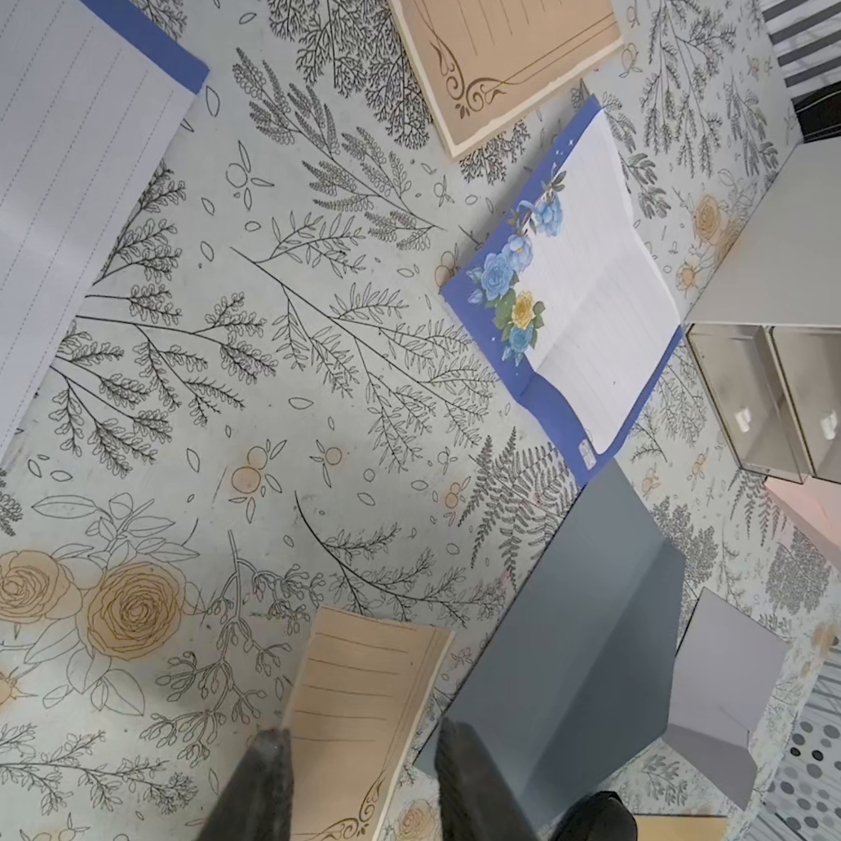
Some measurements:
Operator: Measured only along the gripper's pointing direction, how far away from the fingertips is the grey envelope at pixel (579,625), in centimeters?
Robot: 21.9 cm
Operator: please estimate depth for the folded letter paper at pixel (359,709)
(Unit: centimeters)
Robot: 29.1 cm
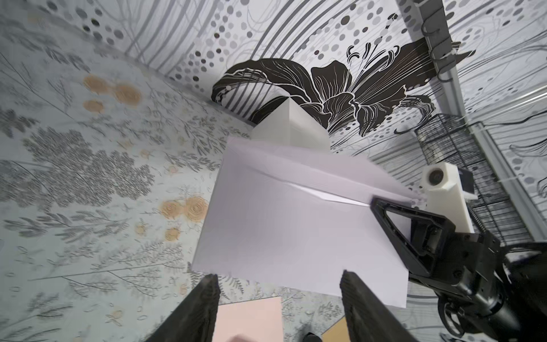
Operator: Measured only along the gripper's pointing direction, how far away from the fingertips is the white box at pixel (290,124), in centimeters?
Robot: 34.6 cm
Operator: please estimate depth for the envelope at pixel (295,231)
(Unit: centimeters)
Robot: 18.6 cm
